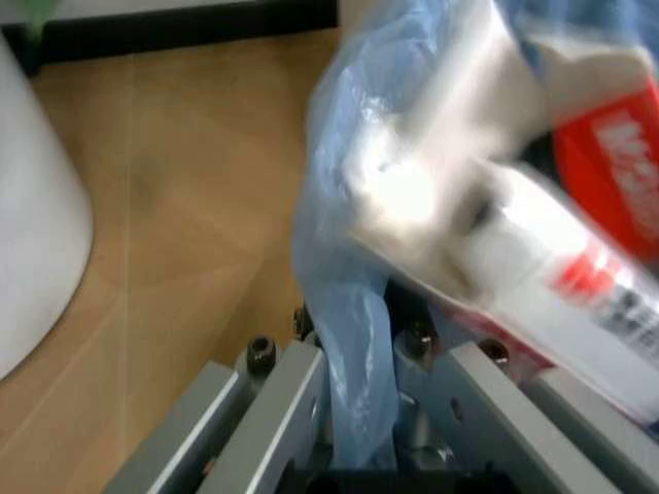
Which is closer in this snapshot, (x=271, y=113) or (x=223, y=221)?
(x=223, y=221)

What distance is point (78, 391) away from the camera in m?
0.423

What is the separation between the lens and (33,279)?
1.317ft

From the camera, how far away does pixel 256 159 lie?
2.006ft

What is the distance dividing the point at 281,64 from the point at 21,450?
644 mm

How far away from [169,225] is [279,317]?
217 millimetres

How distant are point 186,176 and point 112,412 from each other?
11.79 inches

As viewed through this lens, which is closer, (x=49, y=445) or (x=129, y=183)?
(x=49, y=445)

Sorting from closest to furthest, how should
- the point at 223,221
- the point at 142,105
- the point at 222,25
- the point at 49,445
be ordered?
1. the point at 49,445
2. the point at 223,221
3. the point at 142,105
4. the point at 222,25

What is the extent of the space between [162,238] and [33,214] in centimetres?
16.2

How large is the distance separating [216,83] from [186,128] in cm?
10.9

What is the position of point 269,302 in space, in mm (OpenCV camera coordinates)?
(-86, 59, 496)

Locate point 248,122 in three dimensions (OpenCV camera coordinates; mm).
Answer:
(-152, -184, 648)

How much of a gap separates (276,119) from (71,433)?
1.606 ft

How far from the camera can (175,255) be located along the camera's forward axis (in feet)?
1.688

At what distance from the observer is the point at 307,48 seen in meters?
0.759

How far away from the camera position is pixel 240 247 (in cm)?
53.0

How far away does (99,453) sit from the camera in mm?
397

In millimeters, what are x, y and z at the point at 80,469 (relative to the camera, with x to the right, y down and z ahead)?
(-289, 194, 388)

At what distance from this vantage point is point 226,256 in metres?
0.522

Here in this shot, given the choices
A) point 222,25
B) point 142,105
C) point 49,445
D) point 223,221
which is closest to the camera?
point 49,445

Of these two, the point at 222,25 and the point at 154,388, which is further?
the point at 222,25

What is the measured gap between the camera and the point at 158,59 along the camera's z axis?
27.73 inches
